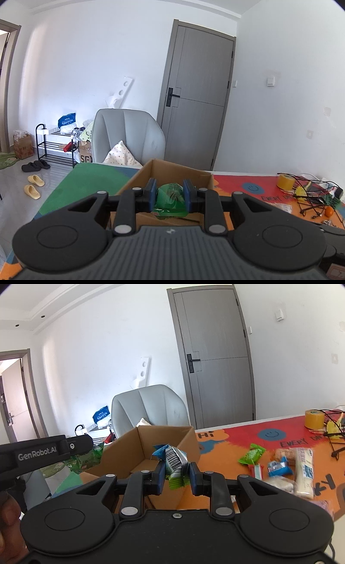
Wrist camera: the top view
camera depth of the open cardboard box seen at (172,172):
37 cm.
farther of the green snack packet seen at (171,199) and the spot at (255,36):
The spot at (255,36).
camera-nearest of the yellow tape roll seen at (285,181) and the grey door seen at (198,92):
The yellow tape roll.
the grey chair seen at (129,135) distance to camera:
92 cm.
camera range to the spot at (51,73):
151 cm.
